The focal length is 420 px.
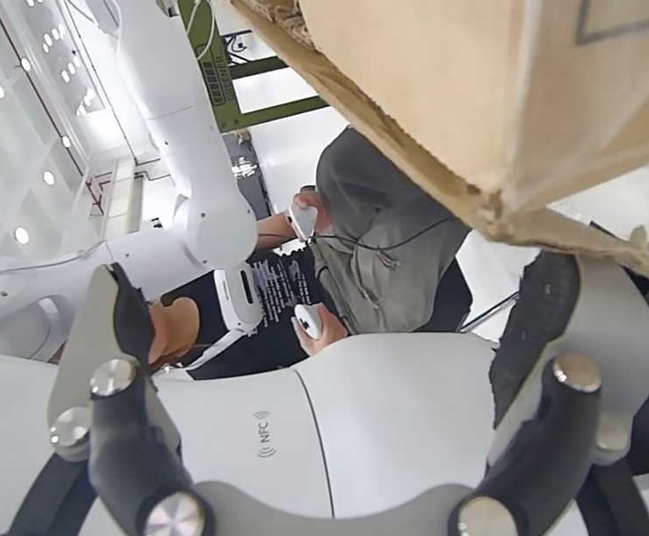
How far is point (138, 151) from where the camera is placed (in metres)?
6.227

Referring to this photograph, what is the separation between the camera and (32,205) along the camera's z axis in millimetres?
5744

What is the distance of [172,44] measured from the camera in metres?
0.458

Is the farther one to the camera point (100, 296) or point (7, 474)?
point (7, 474)

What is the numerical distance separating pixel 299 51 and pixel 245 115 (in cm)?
70.1

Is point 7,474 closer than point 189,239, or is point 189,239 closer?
point 7,474

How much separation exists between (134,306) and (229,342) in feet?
2.646

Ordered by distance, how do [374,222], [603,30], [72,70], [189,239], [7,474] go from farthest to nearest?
[72,70] → [374,222] → [189,239] → [7,474] → [603,30]

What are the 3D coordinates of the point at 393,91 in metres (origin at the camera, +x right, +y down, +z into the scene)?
(0.013, -0.035, 0.080)

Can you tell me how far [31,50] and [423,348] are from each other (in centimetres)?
750.0

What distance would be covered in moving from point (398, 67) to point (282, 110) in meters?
0.799

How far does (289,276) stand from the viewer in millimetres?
952

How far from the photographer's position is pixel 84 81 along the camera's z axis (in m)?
5.900

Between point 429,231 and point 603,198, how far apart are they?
0.518 metres

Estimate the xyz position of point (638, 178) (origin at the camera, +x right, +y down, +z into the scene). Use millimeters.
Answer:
(163, -46, 200)

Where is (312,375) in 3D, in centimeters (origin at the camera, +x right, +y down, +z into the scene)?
(-1.4, 9.4, 37.0)

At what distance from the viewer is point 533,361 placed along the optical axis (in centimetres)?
8.4

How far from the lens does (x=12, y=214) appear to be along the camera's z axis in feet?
17.484

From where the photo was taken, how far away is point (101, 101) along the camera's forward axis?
5.964 m

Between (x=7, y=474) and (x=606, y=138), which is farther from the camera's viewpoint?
(x=7, y=474)

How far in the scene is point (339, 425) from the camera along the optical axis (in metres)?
0.324

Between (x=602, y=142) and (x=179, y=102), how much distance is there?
0.515 m

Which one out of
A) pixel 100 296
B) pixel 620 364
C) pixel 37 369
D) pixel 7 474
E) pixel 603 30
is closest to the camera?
pixel 603 30
